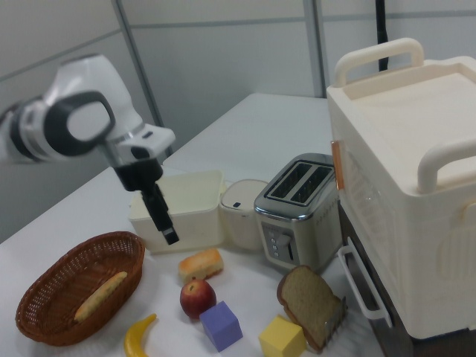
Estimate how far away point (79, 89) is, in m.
0.664
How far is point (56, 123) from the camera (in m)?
0.625
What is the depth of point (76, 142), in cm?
64.2
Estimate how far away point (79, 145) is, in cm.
64.9
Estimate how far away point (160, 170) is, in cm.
78.9
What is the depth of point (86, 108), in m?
0.649
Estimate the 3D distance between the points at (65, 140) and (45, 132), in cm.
2.7
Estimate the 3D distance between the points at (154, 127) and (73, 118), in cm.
15.0
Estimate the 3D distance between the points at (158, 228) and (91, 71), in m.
0.274
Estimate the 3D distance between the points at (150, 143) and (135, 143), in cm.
2.6
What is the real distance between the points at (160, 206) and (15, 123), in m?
0.253
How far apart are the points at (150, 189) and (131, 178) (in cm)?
3.7
